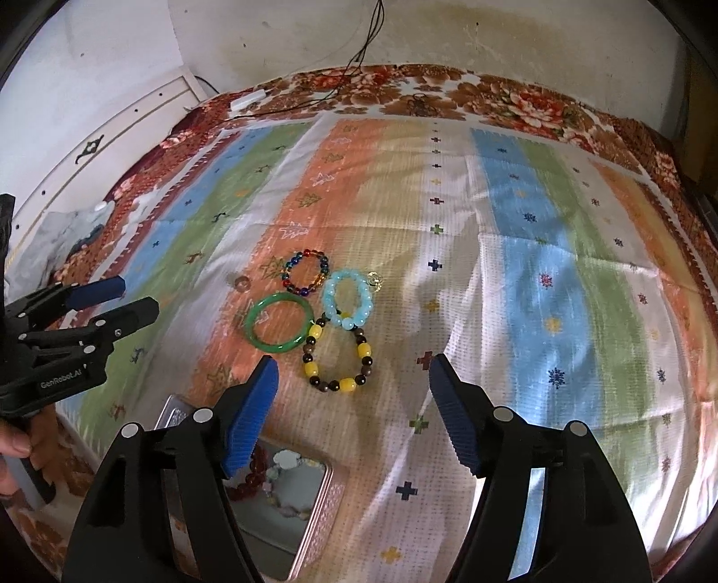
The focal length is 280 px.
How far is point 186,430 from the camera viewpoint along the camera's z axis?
2.54 inches

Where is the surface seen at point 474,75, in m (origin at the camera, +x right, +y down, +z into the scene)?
(0.370, -0.697, 0.615)

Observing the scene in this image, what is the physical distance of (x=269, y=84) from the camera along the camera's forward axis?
2.671 feet

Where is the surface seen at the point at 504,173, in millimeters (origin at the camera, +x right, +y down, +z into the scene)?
(258, -211, 403)

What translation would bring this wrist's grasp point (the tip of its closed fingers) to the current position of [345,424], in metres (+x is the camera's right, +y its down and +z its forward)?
(-0.012, 0.072, 0.083)

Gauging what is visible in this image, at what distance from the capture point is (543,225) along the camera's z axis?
32.0 cm

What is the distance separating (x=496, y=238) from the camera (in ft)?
1.015

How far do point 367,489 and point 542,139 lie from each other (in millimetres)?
782

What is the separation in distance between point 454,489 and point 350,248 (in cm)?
27.7

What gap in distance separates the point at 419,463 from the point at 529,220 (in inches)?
13.33

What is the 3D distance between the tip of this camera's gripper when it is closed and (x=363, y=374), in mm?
112

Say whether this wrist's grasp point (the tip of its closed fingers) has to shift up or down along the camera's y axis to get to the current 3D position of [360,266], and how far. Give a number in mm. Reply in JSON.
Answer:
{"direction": "up", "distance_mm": 68}

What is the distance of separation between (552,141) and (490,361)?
648mm

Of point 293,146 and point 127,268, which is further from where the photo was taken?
point 293,146

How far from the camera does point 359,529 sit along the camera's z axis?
0.152 meters

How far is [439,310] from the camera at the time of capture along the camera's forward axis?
0.264 meters

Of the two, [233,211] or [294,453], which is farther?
[233,211]

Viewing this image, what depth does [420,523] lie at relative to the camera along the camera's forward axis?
148 mm

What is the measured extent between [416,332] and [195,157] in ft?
2.425

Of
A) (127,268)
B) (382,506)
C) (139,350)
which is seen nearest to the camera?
(382,506)

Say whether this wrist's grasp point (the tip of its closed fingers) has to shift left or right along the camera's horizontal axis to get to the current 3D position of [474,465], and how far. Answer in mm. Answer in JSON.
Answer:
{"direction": "right", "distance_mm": 32}

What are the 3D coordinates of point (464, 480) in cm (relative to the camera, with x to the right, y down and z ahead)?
(8.0, 14.2, 16.2)

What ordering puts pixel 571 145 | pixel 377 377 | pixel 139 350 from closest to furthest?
pixel 377 377, pixel 139 350, pixel 571 145

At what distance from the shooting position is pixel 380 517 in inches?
6.17

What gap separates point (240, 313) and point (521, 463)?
11.65 inches

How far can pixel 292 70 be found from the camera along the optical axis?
0.787 metres

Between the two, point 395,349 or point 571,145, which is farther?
point 571,145
